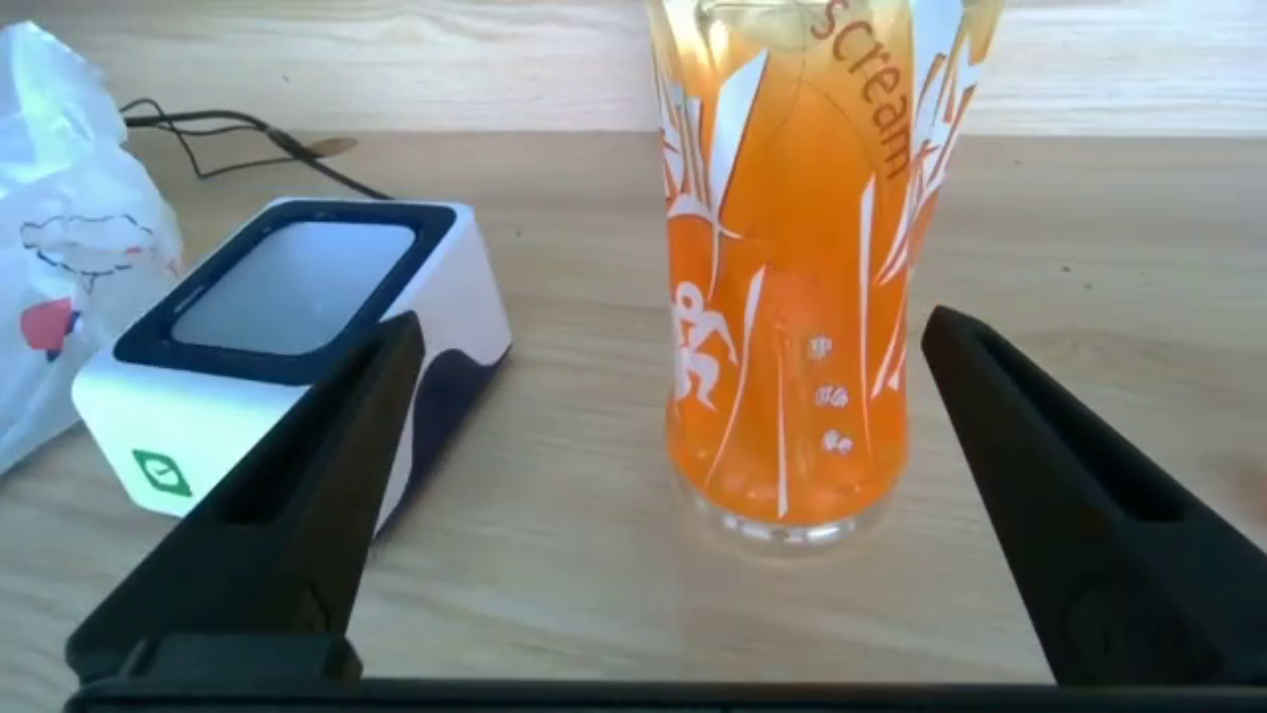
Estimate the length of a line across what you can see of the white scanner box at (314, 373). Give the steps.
Real size ≈ 14.5 cm
Endpoints: (158, 510), (478, 230)
Apparent size = sqrt((478 - 158)^2 + (510 - 230)^2) = 425 px
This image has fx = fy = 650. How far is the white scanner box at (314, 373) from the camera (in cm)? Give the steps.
Depth = focal length * real size / apparent size = 650 * 14.5 / 425 = 22.2 cm
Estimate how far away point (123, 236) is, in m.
0.328
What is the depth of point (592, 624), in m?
0.187
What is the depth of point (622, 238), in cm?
37.2
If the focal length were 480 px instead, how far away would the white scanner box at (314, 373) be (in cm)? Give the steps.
Depth = focal length * real size / apparent size = 480 * 14.5 / 425 = 16.4 cm
